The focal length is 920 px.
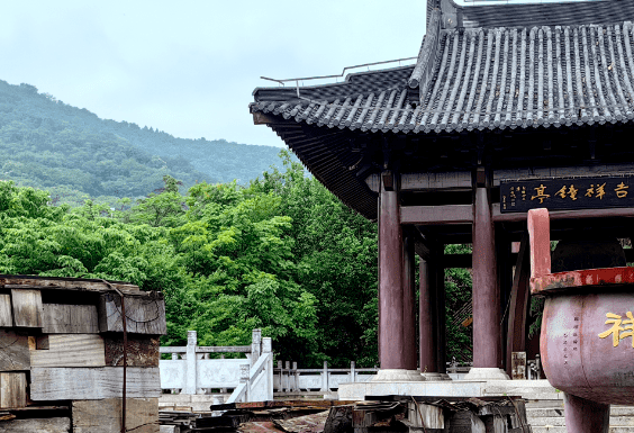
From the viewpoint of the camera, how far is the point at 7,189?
27.0m

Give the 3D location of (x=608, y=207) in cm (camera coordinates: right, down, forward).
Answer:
(455, -16, 1400)

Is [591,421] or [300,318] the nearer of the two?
[591,421]

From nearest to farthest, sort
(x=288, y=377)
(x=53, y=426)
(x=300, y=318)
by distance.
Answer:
(x=53, y=426) < (x=288, y=377) < (x=300, y=318)

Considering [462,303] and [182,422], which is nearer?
[182,422]

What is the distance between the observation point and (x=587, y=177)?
14110 millimetres

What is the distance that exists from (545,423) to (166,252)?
1671 centimetres

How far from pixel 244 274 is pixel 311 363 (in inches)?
128

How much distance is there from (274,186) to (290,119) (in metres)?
19.3

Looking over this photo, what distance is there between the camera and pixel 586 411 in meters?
5.27

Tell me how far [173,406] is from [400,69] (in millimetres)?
7419

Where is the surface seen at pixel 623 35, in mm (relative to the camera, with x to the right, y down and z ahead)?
(5900, -3511, 17464)

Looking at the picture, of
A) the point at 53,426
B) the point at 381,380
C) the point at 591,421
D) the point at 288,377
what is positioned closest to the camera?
the point at 53,426

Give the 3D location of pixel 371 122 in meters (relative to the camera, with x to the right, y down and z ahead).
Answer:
(0.84, -1.44, 14.20)

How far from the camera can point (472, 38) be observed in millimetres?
18258

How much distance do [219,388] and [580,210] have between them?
8036mm

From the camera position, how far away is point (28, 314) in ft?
11.0

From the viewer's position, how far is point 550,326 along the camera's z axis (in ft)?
16.7

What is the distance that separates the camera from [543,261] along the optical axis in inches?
216

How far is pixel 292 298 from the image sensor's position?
1050 inches

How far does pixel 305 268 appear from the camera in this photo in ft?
91.4

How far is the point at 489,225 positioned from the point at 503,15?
6.06 m

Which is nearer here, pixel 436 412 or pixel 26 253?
pixel 436 412
